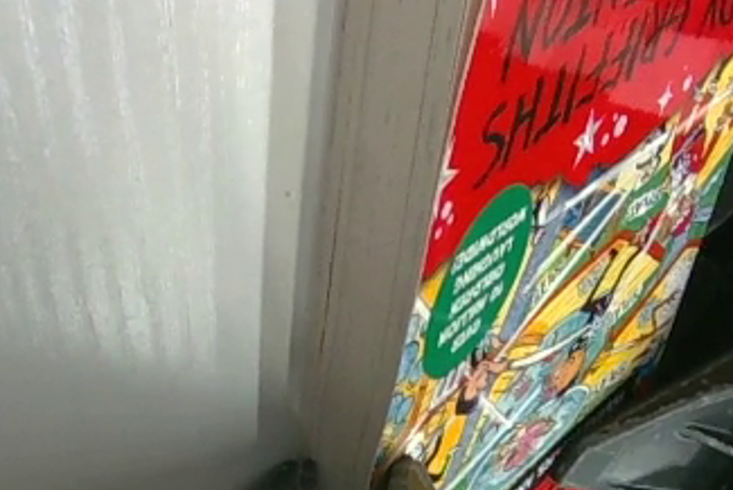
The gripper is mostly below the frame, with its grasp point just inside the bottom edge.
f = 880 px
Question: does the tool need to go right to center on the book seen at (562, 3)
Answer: yes

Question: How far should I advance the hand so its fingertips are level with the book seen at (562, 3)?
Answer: 3.0 centimeters

